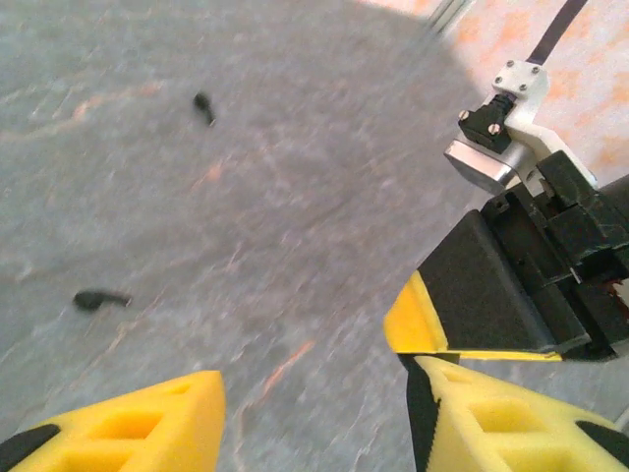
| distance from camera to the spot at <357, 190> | 41.6 centimeters |
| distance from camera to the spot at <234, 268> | 30.3 centimeters |
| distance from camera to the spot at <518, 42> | 68.9 centimeters |
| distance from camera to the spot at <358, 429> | 28.6 centimeters |
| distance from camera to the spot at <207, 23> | 43.9 centimeters |
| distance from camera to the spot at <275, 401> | 26.8 centimeters |
